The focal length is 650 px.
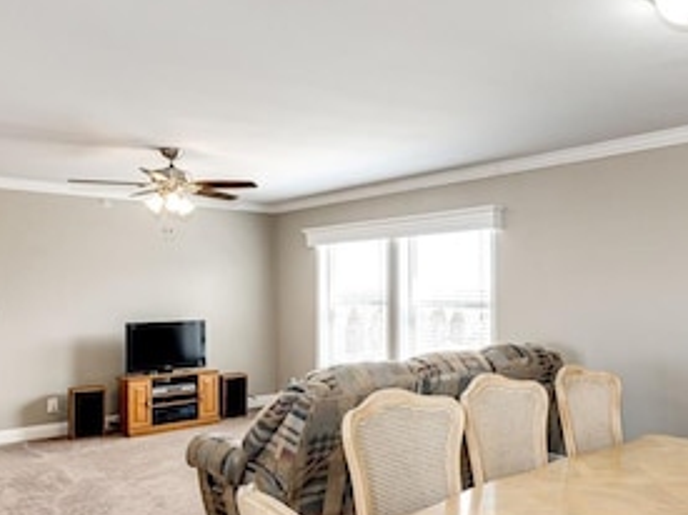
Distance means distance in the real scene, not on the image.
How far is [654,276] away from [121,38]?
345 centimetres

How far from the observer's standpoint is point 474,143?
4651 millimetres

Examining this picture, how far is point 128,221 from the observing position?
729 centimetres

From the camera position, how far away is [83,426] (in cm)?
664

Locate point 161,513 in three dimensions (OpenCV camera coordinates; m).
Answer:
(-1.12, 1.64, 4.27)

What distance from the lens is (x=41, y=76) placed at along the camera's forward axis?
3.48 m

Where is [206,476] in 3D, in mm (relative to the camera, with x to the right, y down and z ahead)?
(-736, 1232, 3717)

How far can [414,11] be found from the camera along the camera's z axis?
2500mm

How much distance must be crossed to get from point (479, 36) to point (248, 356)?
594 cm

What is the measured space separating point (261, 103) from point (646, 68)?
208cm

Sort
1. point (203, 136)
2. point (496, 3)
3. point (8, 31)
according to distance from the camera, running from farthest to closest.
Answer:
point (203, 136) > point (8, 31) > point (496, 3)

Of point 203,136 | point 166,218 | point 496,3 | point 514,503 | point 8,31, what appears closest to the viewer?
point 514,503

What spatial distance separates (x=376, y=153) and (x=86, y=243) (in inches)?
139

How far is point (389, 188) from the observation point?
21.1 feet

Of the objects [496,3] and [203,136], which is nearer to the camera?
[496,3]

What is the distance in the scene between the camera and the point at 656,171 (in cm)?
421

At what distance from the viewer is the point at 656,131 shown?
4129 mm

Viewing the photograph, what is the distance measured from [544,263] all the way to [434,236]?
4.55 ft

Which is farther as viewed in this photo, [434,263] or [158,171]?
[434,263]

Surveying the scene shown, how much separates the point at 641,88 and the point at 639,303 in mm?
1618

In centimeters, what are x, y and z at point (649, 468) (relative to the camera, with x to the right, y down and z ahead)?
(115, 80, 227)

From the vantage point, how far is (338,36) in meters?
2.79
